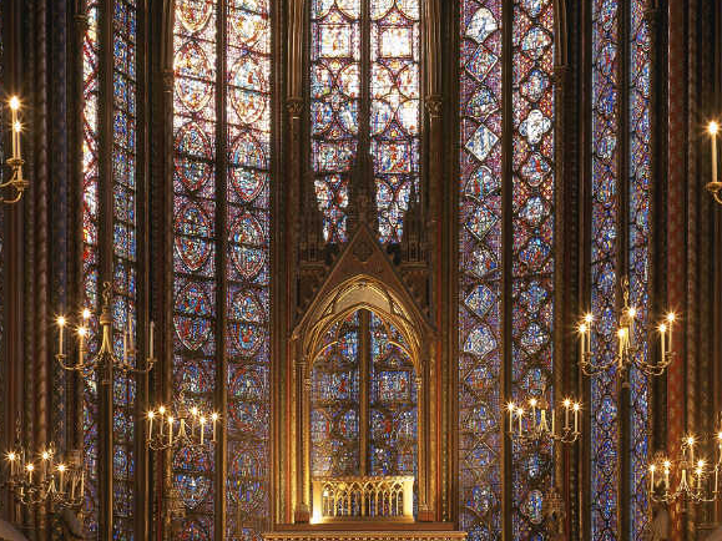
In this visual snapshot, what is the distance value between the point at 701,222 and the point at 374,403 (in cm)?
924

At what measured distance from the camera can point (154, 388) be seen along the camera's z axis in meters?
31.0

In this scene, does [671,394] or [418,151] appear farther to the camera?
[418,151]

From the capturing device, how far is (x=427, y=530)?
28.9 meters

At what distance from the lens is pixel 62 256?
27.7 metres

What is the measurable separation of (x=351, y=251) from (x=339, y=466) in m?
4.06

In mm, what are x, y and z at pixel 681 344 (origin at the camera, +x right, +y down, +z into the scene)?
(4752, 1100, 25685)

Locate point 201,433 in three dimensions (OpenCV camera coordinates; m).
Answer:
(-2.72, 2.77, 29.48)

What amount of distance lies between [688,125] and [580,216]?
18.6 feet

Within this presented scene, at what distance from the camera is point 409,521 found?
30.1 m

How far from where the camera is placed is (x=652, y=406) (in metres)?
27.2

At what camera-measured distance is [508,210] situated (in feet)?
107

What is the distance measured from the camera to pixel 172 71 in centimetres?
3258

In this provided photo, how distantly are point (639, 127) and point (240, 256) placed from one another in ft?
26.8

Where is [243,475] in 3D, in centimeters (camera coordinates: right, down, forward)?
(-218, 381, 3214)

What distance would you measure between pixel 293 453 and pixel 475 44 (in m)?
8.77

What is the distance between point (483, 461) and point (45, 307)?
9.59 m

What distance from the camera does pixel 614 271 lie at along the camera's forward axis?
98.7ft

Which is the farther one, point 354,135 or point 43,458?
point 354,135

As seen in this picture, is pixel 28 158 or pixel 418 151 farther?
pixel 418 151

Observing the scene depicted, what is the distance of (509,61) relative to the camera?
33.3 m
